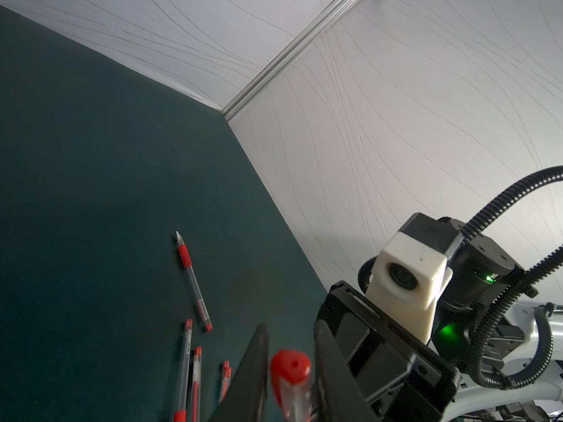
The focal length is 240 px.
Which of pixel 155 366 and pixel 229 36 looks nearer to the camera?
pixel 155 366

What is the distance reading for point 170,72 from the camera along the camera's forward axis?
56.4 cm

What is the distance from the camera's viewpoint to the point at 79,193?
27.2cm

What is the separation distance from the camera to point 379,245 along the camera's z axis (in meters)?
0.684

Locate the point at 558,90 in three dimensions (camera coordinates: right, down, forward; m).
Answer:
(0.650, -0.264, 0.516)

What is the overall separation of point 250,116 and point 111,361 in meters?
0.725

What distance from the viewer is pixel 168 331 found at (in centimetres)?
27.4

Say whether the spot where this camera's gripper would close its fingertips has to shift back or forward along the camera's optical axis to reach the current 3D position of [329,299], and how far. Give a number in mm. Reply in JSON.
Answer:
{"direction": "forward", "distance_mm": 110}

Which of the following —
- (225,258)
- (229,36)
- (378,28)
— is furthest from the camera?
(378,28)

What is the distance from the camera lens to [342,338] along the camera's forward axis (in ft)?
0.582

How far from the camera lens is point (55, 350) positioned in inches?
7.69

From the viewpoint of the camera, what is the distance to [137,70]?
20.15 inches

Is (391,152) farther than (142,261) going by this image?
Yes

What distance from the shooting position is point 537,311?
272mm

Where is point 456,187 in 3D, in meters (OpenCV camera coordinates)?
(0.463, -0.057, 0.603)

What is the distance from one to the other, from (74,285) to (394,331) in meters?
0.280

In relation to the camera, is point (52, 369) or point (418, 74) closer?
point (52, 369)

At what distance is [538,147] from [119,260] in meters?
0.863

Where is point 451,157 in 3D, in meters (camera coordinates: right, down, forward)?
(0.450, -0.134, 0.602)

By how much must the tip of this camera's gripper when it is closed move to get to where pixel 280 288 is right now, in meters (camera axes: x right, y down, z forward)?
(-0.005, 0.106, 0.410)

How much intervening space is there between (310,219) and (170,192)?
1.500 feet

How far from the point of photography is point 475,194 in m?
0.589

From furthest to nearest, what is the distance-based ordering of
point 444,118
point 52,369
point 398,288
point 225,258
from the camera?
point 444,118 > point 225,258 > point 52,369 > point 398,288

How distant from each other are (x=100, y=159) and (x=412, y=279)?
0.374 metres

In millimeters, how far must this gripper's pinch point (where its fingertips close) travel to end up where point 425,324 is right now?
109

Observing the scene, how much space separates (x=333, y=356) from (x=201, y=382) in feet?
0.862

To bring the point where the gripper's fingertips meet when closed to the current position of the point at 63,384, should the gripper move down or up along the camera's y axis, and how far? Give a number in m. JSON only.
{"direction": "down", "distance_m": 0.076}
